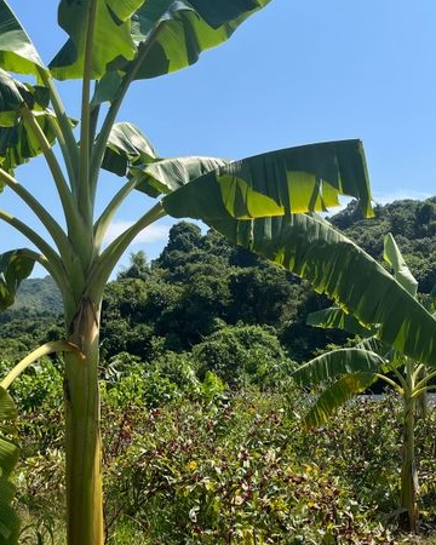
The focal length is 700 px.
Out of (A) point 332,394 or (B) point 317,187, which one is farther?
(A) point 332,394

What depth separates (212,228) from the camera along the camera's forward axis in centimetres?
377

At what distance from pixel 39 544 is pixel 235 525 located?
10.4ft

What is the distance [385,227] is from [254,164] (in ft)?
110

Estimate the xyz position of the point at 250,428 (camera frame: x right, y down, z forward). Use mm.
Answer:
(450, 2208, 9915)

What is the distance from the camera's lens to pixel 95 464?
3174mm

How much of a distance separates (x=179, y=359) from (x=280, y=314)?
12911 millimetres

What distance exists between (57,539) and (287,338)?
2100 cm

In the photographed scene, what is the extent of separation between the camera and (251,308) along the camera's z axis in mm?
30761

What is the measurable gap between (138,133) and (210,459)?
3346mm

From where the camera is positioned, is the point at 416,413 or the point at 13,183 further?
the point at 416,413

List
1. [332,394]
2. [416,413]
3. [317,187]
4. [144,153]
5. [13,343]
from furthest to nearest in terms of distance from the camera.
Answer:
[13,343], [416,413], [332,394], [144,153], [317,187]

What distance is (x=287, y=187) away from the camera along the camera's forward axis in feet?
11.8

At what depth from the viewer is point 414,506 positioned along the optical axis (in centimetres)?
863

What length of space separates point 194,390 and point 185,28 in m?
8.64

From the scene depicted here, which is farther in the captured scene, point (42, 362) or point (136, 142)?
point (42, 362)

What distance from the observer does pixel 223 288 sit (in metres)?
30.8

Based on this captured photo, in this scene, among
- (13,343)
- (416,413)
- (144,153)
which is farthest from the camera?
(13,343)

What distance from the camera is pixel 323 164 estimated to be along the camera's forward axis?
366 cm

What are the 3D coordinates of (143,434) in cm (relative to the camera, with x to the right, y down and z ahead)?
(-95, 206, 881)

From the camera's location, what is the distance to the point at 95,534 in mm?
3085

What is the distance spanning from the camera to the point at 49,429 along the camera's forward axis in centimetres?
954

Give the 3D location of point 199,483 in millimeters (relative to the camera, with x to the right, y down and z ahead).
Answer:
(-180, 2000, 6584)
